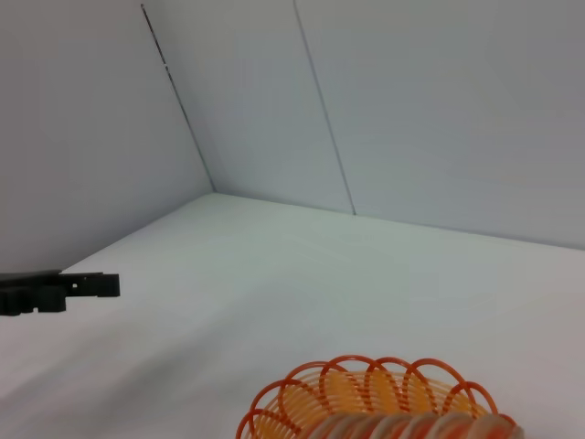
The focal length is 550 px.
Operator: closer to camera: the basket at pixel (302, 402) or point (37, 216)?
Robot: The basket at pixel (302, 402)
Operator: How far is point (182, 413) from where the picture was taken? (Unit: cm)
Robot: 45.8 cm
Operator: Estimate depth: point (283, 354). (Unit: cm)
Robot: 48.7 cm
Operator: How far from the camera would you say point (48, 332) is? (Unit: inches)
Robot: 27.2 in
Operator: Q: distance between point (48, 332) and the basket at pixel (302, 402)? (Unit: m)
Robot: 0.431 m
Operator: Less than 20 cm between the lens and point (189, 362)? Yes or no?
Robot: No
